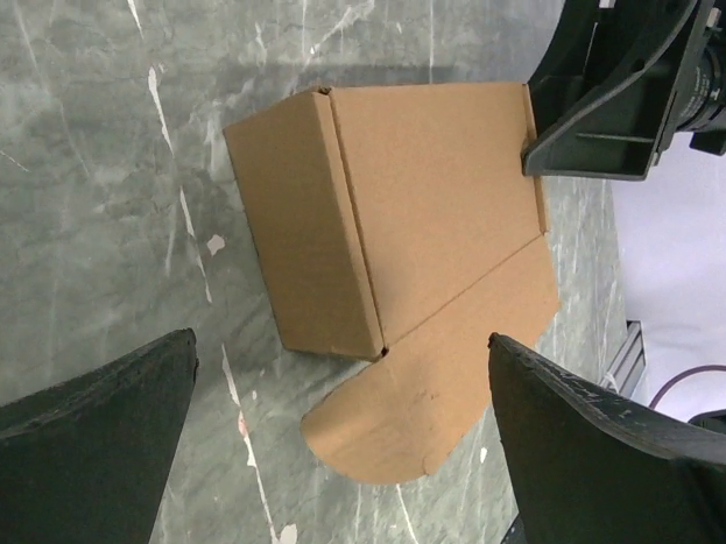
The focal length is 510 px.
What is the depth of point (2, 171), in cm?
13.5
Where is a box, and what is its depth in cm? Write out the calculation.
Position in the image: (394, 203)
Opposite edges: (369, 88), (461, 438)
Span in the image = √((461 - 369)² + (438 - 88)²) = 362 px
Actual span ≈ 14.1 cm
Depth = focal length × actual span / span in the image = 510 × 14.1 / 362 = 19.9 cm
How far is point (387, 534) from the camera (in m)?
0.258
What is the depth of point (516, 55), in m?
0.412
